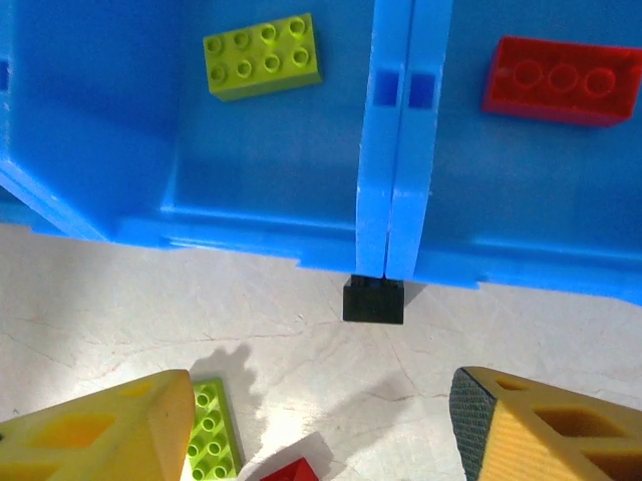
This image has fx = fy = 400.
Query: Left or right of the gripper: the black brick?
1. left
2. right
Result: 2
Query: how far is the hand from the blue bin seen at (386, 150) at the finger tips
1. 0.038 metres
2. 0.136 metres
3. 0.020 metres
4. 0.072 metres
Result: 4
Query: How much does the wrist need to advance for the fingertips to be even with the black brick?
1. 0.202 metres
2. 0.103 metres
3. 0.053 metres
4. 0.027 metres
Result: 2
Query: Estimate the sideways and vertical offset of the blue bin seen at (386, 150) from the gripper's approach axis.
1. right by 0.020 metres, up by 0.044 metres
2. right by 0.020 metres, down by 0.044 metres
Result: 1
